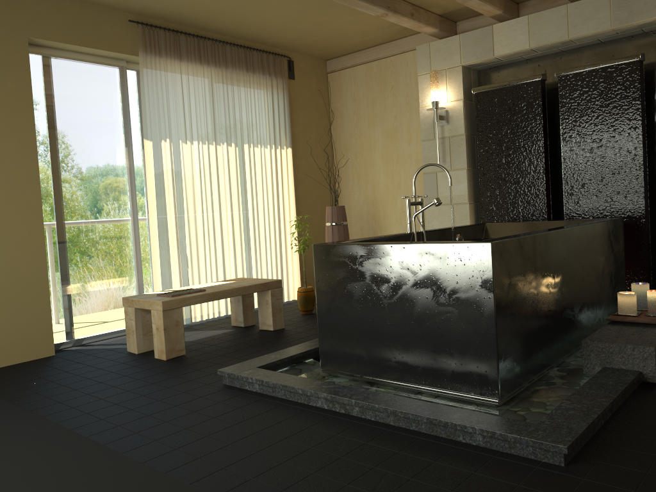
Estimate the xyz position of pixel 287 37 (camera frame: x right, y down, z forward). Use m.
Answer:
(-0.39, -1.97, 5.59)

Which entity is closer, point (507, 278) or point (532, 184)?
point (507, 278)

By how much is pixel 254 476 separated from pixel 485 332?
3.83ft

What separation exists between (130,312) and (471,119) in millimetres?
3373

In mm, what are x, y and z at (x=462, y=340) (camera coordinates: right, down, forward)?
(617, 472, 2599)

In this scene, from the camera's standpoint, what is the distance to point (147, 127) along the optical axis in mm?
4744

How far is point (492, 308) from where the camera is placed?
2.49m

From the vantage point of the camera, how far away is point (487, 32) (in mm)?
4895

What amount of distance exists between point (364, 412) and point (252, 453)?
1.81ft

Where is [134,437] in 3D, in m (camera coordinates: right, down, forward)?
(-0.84, 0.87, 2.48)

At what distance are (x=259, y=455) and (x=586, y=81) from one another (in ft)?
12.4

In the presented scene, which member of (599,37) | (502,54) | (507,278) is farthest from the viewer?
(502,54)

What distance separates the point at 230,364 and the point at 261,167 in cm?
258

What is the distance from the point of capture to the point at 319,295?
3.17 m

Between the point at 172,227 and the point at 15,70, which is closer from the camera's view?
the point at 15,70

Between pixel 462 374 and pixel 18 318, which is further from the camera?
pixel 18 318

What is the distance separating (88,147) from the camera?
180 inches

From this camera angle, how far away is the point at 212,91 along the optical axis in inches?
207

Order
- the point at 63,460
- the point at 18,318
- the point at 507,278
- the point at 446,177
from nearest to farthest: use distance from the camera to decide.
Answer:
the point at 63,460, the point at 507,278, the point at 18,318, the point at 446,177

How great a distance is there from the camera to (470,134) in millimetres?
5179

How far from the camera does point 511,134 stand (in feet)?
15.9

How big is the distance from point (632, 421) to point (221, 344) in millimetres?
2746

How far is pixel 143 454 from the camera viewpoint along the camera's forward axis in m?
2.28
